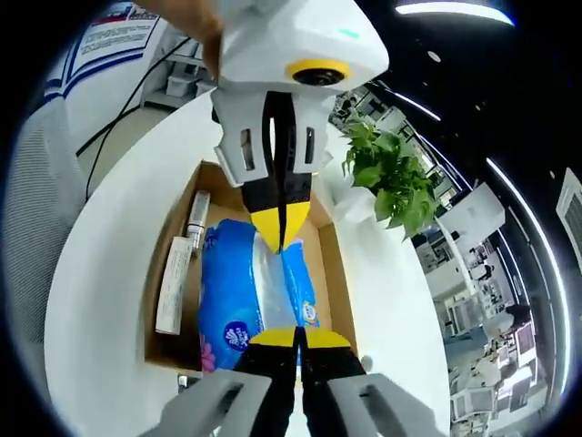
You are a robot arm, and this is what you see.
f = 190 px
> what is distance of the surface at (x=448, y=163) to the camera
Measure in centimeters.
432.6
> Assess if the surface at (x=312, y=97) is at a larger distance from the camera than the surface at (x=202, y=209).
no
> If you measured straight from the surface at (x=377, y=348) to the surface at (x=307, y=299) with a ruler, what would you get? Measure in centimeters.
35.8
